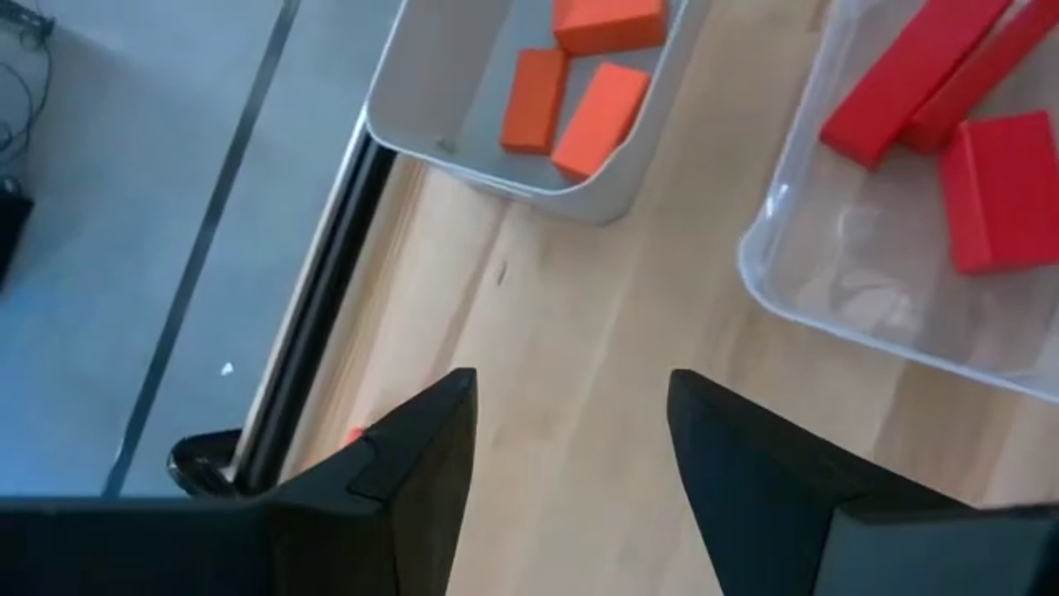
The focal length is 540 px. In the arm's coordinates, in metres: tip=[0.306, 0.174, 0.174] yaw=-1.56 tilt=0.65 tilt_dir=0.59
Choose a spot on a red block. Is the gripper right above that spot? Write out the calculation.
Red block: at (950, 25)
Spot straight below the gripper: (692, 398)
Error right in the image ≈ 0.125 m
Error up in the image ≈ 0.165 m
Image right, in the arm's axes = (cos(yaw), sin(yaw)) = (cos(-1.56), sin(-1.56)) = (0.011, -1.000)
Image up, in the arm's axes = (-sin(yaw), cos(yaw)) = (1.000, 0.011)
Move = error right × image right + error up × image up = 0.125 × (0.011, -1.000) + 0.165 × (1.000, 0.011) = (0.166, -0.123) m
Target = tip + move = (0.306, 0.174) + (0.166, -0.123) = (0.472, 0.051) m
Length of the move = √(0.166² + (-0.123)²) = 0.207 m
Lined up (within 0.02 m)? 0.207 ≥ 0.02, so no
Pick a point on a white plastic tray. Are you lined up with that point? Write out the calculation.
White plastic tray: at (457, 38)
Spot straight below the gripper: (692, 398)
Error right in the image ≈ -0.119 m
Error up in the image ≈ 0.210 m
Image right, in the arm's axes = (cos(yaw), sin(yaw)) = (cos(-1.56), sin(-1.56)) = (0.011, -1.000)
Image up, in the arm's axes = (-sin(yaw), cos(yaw)) = (1.000, 0.011)
Move = error right × image right + error up × image up = -0.119 × (0.011, -1.000) + 0.210 × (1.000, 0.011) = (0.209, 0.121) m
Target = tip + move = (0.306, 0.174) + (0.209, 0.121) = (0.515, 0.295) m
Length of the move = √(0.209² + 0.121²) = 0.241 m
Lined up (within 0.02 m)? 0.241 ≥ 0.02, so no
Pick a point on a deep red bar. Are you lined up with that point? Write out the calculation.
Deep red bar: at (1010, 47)
Spot straight below the gripper: (692, 398)
Error right in the image ≈ 0.143 m
Error up in the image ≈ 0.147 m
Image right, in the arm's axes = (cos(yaw), sin(yaw)) = (cos(-1.56), sin(-1.56)) = (0.011, -1.000)
Image up, in the arm's axes = (-sin(yaw), cos(yaw)) = (1.000, 0.011)
Move = error right × image right + error up × image up = 0.143 × (0.011, -1.000) + 0.147 × (1.000, 0.011) = (0.149, -0.141) m
Target = tip + move = (0.306, 0.174) + (0.149, -0.141) = (0.455, 0.033) m
Length of the move = √(0.149² + (-0.141)²) = 0.205 m
Lined up (within 0.02 m)? 0.205 ≥ 0.02, so no
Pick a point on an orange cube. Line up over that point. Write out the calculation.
Orange cube: at (608, 108)
Spot straight below the gripper: (692, 398)
Error right in the image ≈ -0.031 m
Error up in the image ≈ 0.150 m
Image right, in the arm's axes = (cos(yaw), sin(yaw)) = (cos(-1.56), sin(-1.56)) = (0.011, -1.000)
Image up, in the arm's axes = (-sin(yaw), cos(yaw)) = (1.000, 0.011)
Move = error right × image right + error up × image up = -0.031 × (0.011, -1.000) + 0.150 × (1.000, 0.011) = (0.150, 0.033) m
Target = tip + move = (0.306, 0.174) + (0.150, 0.033) = (0.456, 0.207) m
Length of the move = √(0.150² + 0.033²) = 0.154 m
Lined up to begin with (within 0.02 m)? 0.154 ≥ 0.02, so no
